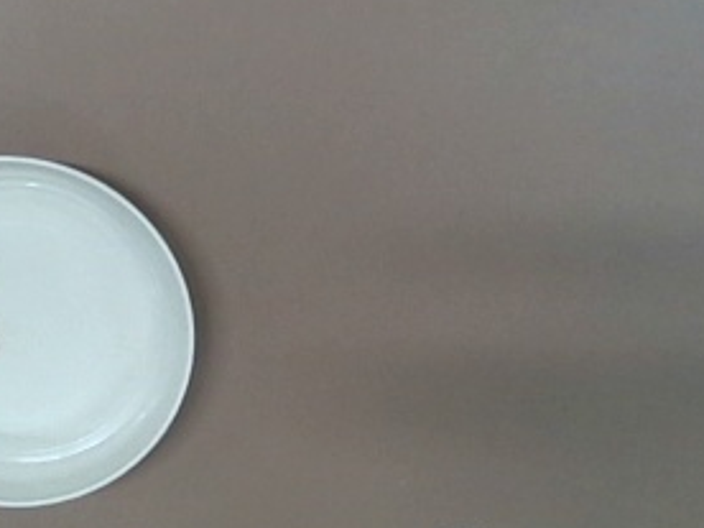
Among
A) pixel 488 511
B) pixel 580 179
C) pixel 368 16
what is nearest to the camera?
pixel 368 16

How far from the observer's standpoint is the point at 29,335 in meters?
0.538

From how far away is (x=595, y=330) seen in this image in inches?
23.15

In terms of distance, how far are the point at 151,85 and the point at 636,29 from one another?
263 mm

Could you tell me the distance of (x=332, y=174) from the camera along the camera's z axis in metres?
0.545

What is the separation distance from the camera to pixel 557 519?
2.018ft

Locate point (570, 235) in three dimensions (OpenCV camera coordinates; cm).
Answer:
(11.9, -1.7, 57.2)

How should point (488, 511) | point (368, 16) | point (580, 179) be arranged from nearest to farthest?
point (368, 16), point (580, 179), point (488, 511)

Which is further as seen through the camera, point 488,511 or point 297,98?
point 488,511

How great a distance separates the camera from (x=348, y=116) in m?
0.538

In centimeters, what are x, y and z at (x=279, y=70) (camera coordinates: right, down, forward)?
(-4.0, -10.5, 52.7)

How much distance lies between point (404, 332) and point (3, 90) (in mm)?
260

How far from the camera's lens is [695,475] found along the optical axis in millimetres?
619

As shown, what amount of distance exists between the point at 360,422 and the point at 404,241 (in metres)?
0.109

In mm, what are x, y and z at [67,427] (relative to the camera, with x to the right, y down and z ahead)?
(-163, 93, 555)

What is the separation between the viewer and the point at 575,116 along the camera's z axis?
1.823 ft

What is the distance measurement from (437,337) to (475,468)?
0.275 ft

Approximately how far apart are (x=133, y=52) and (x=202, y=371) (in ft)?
0.602

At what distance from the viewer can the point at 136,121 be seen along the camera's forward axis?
1.713 ft

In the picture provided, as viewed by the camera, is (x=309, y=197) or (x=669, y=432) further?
(x=669, y=432)

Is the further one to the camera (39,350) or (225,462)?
(225,462)

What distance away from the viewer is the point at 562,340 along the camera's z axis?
1.927 ft

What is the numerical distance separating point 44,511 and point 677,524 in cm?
37.4
